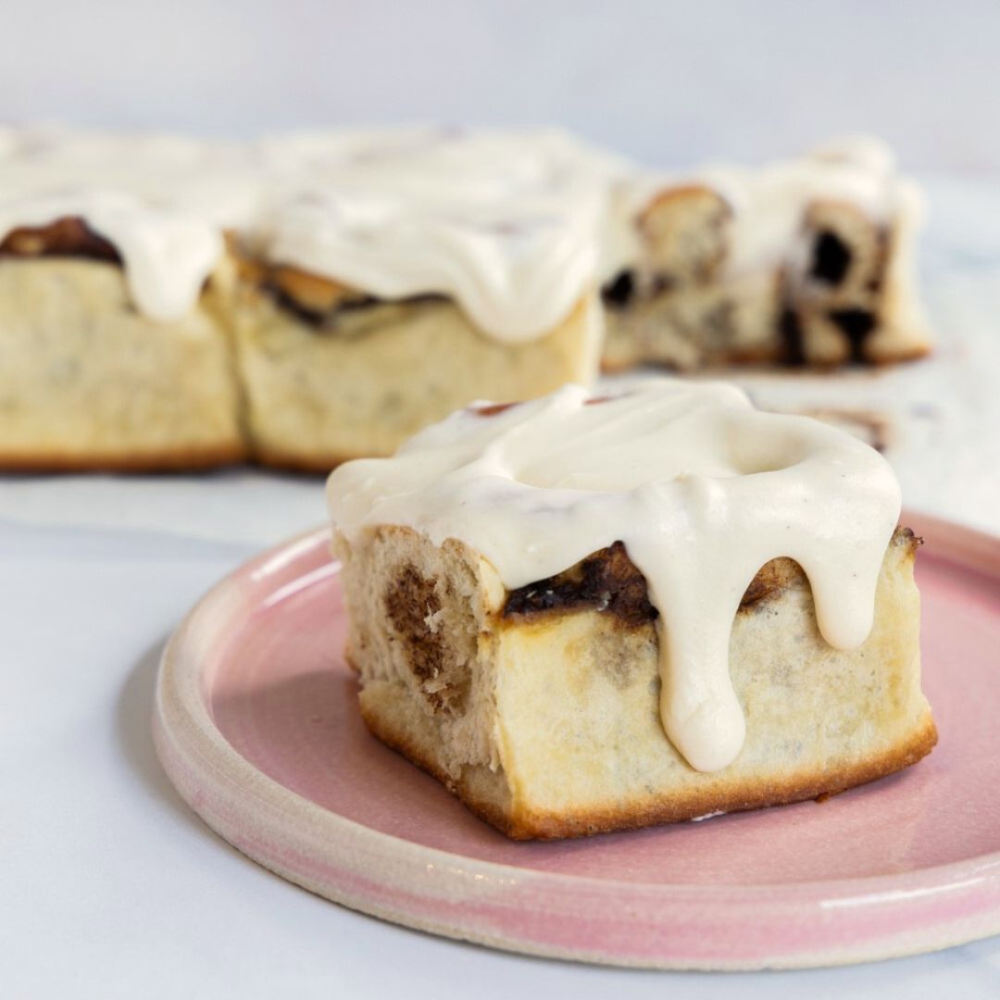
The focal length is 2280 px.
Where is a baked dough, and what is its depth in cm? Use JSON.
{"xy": [601, 686], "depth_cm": 33.5}
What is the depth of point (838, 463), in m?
0.345
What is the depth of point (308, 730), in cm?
36.7
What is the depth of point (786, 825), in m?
0.336
